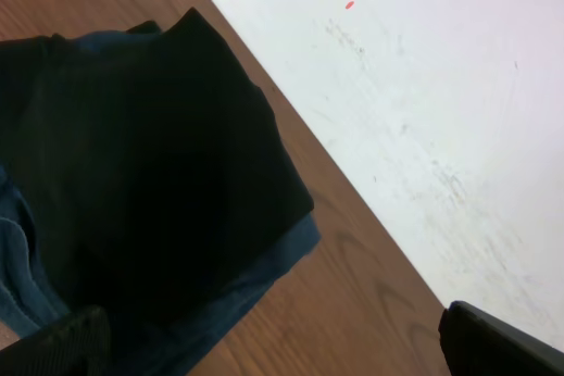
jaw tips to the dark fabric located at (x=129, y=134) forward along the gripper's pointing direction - 17.1 cm.
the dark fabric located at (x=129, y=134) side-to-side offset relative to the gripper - Left: 10.3 cm.
